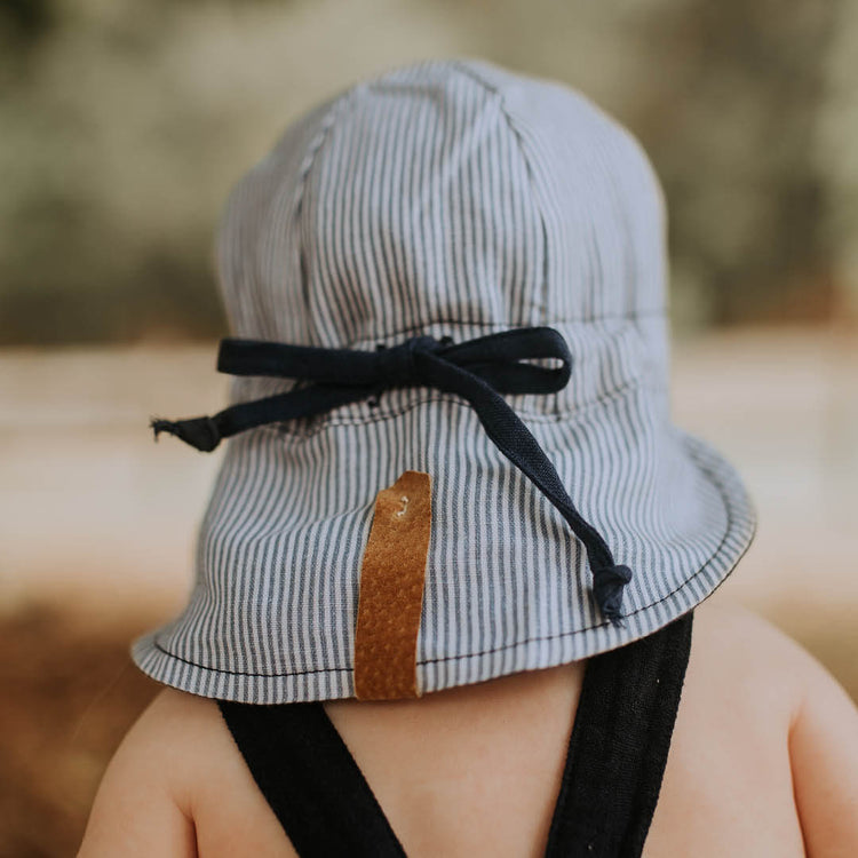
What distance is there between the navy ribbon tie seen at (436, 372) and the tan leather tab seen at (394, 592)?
The direct distance between the navy ribbon tie seen at (436, 372) and the tan leather tab seen at (394, 592) works out to 8.0 centimeters.
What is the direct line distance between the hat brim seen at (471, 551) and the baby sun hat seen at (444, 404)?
Measured point to point, the hat brim seen at (471, 551) and the baby sun hat seen at (444, 404) are 6.1 centimeters apart.
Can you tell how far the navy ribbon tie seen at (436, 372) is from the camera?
The navy ribbon tie seen at (436, 372) sits 50.9 centimeters from the camera.
